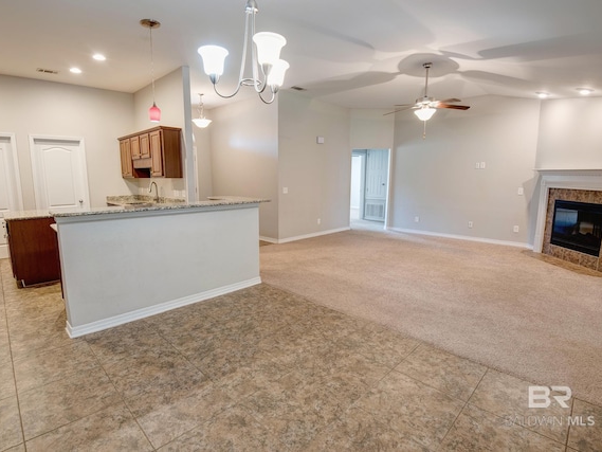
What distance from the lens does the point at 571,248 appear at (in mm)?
5122

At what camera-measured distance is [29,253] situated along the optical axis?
3.70m

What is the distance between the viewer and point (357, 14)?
2.85 m

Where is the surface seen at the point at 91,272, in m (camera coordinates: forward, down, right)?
(2.65, 0.41, -1.83)

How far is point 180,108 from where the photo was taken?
4.38 metres

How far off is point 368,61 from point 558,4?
79.3 inches

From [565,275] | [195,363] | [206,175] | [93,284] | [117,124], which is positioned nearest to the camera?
[195,363]

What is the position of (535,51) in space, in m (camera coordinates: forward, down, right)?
(3.37, -1.84, 2.47)

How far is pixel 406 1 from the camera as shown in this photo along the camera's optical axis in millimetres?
2609

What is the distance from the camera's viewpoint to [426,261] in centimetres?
505

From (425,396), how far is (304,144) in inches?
206

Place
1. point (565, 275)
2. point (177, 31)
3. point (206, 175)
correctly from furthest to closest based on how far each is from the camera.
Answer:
point (206, 175)
point (565, 275)
point (177, 31)

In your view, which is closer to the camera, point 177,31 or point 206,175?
point 177,31

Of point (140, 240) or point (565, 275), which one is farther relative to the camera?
point (565, 275)

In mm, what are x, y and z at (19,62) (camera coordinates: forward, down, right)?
(4098, -2220, -3842)

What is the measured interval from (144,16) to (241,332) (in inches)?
121

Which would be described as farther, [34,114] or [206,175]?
[206,175]

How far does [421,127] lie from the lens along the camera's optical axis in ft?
23.3

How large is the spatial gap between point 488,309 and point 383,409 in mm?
2065

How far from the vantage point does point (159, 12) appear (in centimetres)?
282

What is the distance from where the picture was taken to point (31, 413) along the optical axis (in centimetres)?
174

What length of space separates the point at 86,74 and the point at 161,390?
16.0 ft

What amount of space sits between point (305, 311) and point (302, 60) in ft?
10.5
